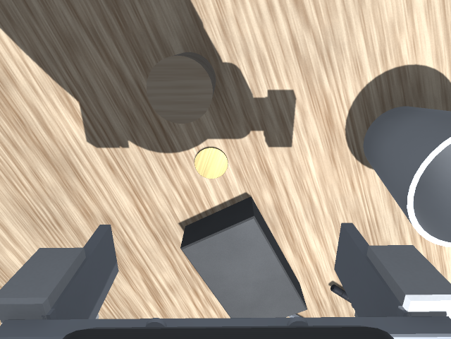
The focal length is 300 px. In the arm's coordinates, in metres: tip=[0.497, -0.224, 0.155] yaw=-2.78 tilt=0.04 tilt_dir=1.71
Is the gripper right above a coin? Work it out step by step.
Coin: at (211, 162)
Going straight down, the gripper lands at: (226, 154)
Offset right in the image ≈ -0.011 m
Offset up in the image ≈ -0.007 m
Image right, in the arm's axes = (cos(yaw), sin(yaw)) = (cos(-2.78), sin(-2.78)) = (-0.935, -0.354)
Image up, in the arm's axes = (-sin(yaw), cos(yaw)) = (0.354, -0.935)
Move = offset right × image right + offset up × image up = -0.011 × (-0.935, -0.354) + (-0.007) × (0.354, -0.935) = (0.008, 0.010) m
Goal = tip + move = (0.497, -0.224) + (0.008, 0.010) = (0.505, -0.214) m
Length of the move = √(0.008² + 0.010²) = 0.013 m
Lined up (within 0.02 m)? 0.013 < 0.02, so yes
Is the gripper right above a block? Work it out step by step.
Block: at (243, 263)
Going straight down, the gripper lands at: (226, 154)
Offset right in the image ≈ 0.012 m
Offset up in the image ≈ -0.075 m
Image right, in the arm's axes = (cos(yaw), sin(yaw)) = (cos(-2.78), sin(-2.78)) = (-0.935, -0.354)
Image up, in the arm's axes = (-sin(yaw), cos(yaw)) = (0.354, -0.935)
Move = offset right × image right + offset up × image up = 0.012 × (-0.935, -0.354) + (-0.075) × (0.354, -0.935) = (-0.038, 0.066) m
Goal = tip + move = (0.497, -0.224) + (-0.038, 0.066) = (0.459, -0.158) m
Length of the move = √((-0.038)² + 0.066²) = 0.076 m
Lined up (within 0.02 m)? 0.076 ≥ 0.02, so no
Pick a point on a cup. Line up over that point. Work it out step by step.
Cup: at (405, 160)
Going straight down, the gripper lands at: (226, 154)
Offset right in the image ≈ 0.091 m
Offset up in the image ≈ 0.020 m, after correcting for the viewing angle (in raw pixels, the point is below the landing spot)
Image right, in the arm's axes = (cos(yaw), sin(yaw)) = (cos(-2.78), sin(-2.78)) = (-0.935, -0.354)
Image up, in the arm's axes = (-sin(yaw), cos(yaw)) = (0.354, -0.935)
Move = offset right × image right + offset up × image up = 0.091 × (-0.935, -0.354) + 0.020 × (0.354, -0.935) = (-0.078, -0.051) m
Goal = tip + move = (0.497, -0.224) + (-0.078, -0.051) = (0.419, -0.275) m
Length of the move = √((-0.078)² + (-0.051)²) = 0.093 m
Lined up before the move (within 0.02 m)? 0.093 ≥ 0.02, so no
